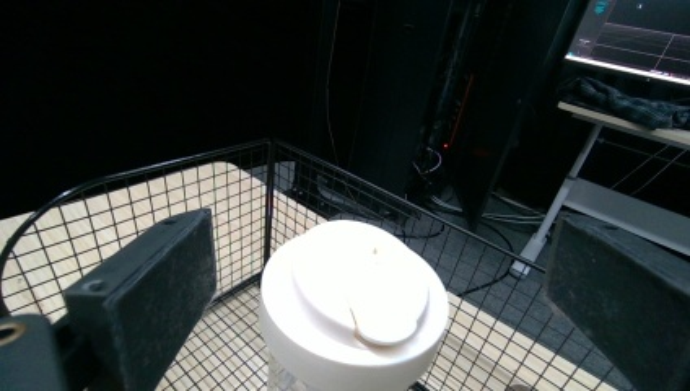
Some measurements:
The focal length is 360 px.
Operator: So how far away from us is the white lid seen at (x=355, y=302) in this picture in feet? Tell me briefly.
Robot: Roughly 0.4 ft from the viewpoint.
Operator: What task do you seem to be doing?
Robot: Reaching for a white-topped object in a basket
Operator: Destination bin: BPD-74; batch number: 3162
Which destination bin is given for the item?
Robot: BPD-74
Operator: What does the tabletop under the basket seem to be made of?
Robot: It seems to be made of light-coloured wood.
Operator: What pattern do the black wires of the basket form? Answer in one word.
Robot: Grid
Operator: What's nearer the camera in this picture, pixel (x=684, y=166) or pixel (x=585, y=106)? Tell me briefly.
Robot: Pixel (x=585, y=106), by the look of it.
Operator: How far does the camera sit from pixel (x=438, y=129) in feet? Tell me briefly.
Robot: Roughly 5.6 ft.
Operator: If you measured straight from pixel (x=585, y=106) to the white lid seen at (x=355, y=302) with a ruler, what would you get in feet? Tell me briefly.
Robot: ~4.4 ft
